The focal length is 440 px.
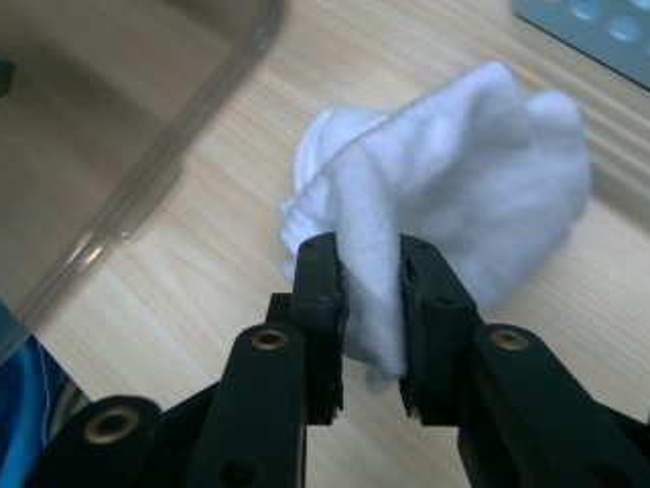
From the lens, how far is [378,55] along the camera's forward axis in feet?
0.625

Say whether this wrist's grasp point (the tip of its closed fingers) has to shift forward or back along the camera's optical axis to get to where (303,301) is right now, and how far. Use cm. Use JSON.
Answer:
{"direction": "back", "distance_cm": 3.6}

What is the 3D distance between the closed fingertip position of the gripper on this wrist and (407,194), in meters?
0.023

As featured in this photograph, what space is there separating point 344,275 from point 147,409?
4.8 centimetres

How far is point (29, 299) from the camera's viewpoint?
192 mm

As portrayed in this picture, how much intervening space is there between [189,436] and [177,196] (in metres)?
0.146

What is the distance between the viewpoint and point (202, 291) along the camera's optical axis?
0.181 meters

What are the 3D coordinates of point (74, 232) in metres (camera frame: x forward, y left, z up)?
(0.198, 0.113, 0.005)

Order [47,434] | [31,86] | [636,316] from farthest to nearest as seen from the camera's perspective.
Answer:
[47,434] > [31,86] > [636,316]

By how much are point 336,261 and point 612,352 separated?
4.62 inches

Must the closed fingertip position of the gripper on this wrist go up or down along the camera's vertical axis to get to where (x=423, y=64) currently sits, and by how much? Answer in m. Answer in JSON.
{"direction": "up", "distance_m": 0.082}

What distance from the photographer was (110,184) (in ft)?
0.656

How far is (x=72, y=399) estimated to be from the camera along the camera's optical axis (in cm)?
24.9

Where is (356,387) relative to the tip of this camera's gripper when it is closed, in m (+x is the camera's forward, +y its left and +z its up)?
(0.051, -0.003, -0.047)

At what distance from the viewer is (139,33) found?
216mm

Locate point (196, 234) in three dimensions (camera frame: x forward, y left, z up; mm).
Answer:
(187, 55, 4)

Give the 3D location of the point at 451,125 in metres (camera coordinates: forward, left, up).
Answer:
(0.118, -0.034, 0.032)

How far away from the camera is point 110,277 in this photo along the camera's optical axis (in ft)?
0.623

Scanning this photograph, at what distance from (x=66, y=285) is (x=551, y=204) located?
19.9 centimetres

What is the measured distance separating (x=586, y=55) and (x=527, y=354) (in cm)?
15.9

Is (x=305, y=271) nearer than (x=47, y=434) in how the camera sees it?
Yes

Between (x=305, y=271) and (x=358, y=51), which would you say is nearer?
(x=305, y=271)

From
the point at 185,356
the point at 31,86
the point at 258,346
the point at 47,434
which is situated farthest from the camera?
the point at 47,434

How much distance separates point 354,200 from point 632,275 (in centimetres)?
11.8

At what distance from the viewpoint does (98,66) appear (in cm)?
21.6

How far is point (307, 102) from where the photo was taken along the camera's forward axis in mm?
192

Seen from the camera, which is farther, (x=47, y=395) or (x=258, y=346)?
(x=47, y=395)
